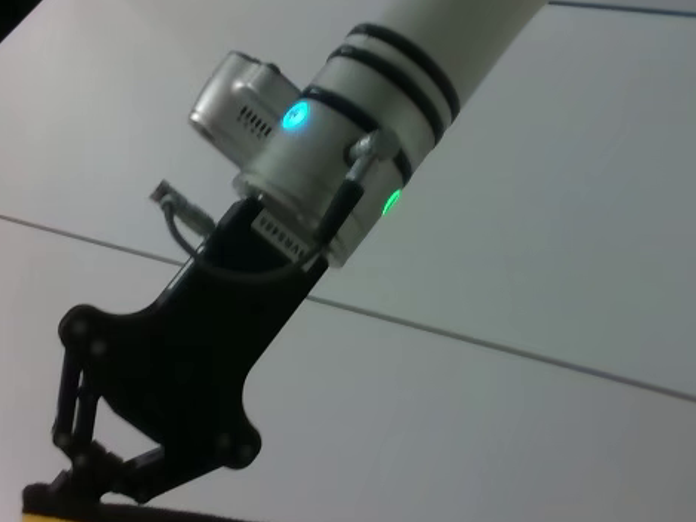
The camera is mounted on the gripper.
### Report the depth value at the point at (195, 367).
Close to 0.337 m.

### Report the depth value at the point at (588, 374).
Close to 0.566 m.

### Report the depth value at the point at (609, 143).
Close to 0.676 m.

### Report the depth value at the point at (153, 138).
Close to 0.781 m.

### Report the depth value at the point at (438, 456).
Close to 0.552 m.

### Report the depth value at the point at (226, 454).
Close to 0.348 m.

